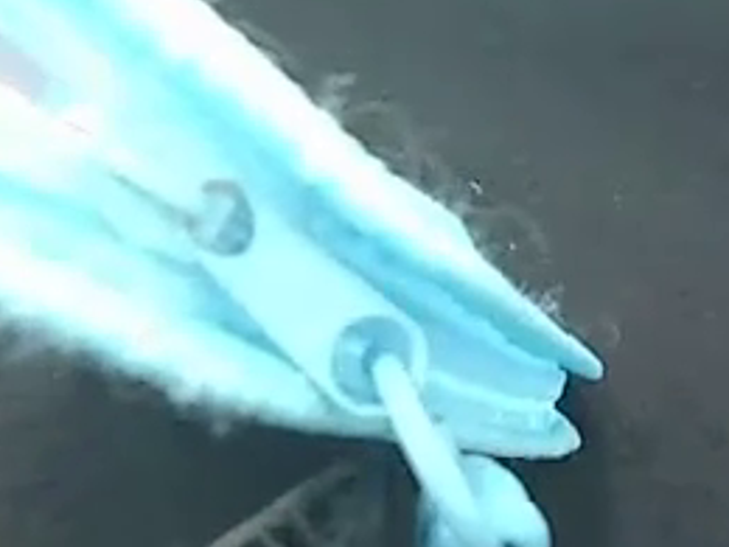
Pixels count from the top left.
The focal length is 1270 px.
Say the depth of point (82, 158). That's 11.1 cm.
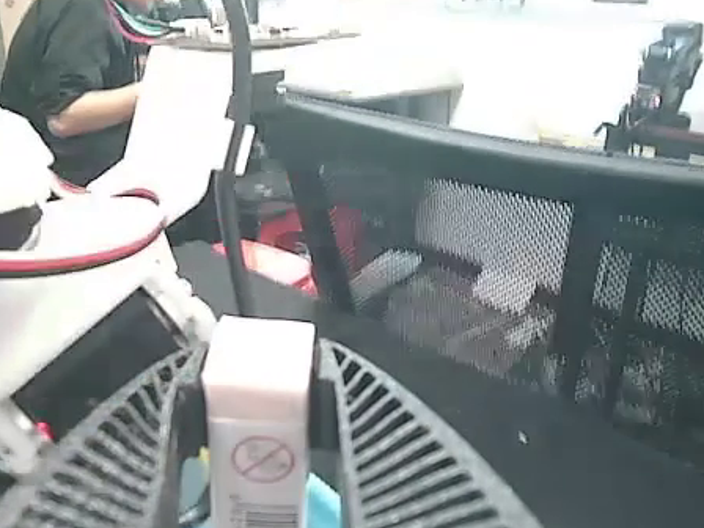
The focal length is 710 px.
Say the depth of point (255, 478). That's 12.6 cm.
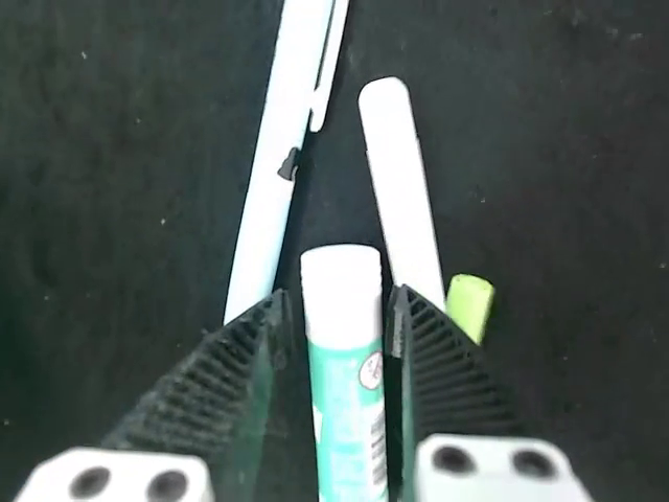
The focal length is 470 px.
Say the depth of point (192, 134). That's 12.9 cm.
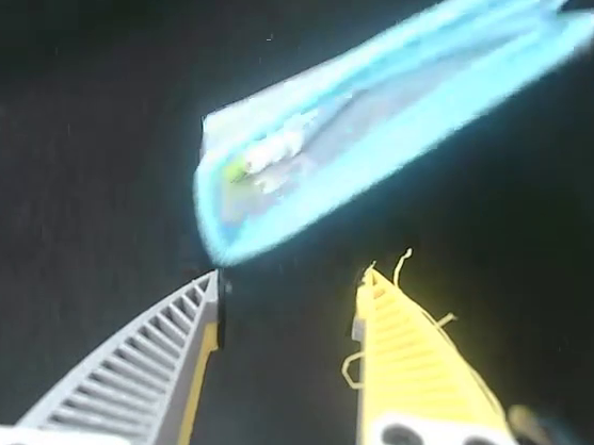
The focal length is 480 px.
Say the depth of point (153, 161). That's 34.5 cm.
